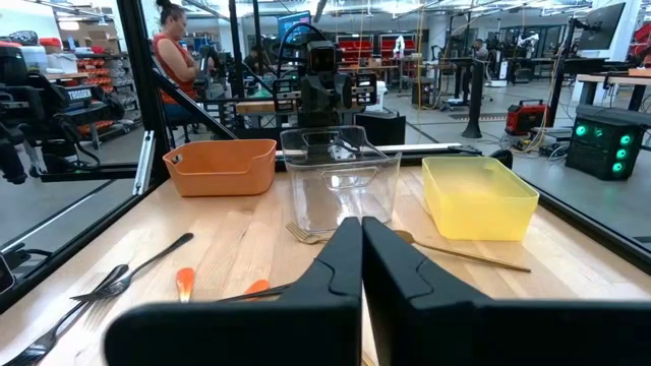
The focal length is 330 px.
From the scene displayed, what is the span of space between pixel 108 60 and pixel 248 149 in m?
4.910

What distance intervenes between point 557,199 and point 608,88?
3735 millimetres

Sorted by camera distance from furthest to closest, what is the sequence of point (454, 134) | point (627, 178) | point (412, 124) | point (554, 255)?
point (412, 124)
point (454, 134)
point (627, 178)
point (554, 255)

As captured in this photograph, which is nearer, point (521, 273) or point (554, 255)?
point (521, 273)

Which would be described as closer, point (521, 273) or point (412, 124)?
point (521, 273)

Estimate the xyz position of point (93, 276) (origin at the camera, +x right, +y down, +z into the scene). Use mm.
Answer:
(-281, 116, 399)

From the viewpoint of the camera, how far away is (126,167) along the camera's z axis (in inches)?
30.34

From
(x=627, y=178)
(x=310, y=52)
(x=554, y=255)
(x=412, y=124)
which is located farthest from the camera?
(x=412, y=124)

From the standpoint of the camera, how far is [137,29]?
0.654 m

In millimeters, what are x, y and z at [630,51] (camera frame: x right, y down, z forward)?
(3058, -1291, 3257)

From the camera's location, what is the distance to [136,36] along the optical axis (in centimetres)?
65.6

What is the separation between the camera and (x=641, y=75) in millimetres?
2768

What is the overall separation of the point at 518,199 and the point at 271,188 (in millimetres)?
427

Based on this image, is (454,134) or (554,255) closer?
(554,255)

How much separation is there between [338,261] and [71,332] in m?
0.365

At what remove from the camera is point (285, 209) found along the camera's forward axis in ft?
1.837

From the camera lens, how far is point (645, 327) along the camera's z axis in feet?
0.112

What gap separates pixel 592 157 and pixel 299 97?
345.2cm

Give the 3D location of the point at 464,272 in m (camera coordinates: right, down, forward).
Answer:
(0.165, 0.107, 0.382)

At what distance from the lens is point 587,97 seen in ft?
11.120

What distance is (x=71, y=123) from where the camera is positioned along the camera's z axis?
0.751m

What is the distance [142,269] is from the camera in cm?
40.7

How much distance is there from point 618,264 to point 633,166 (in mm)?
3385
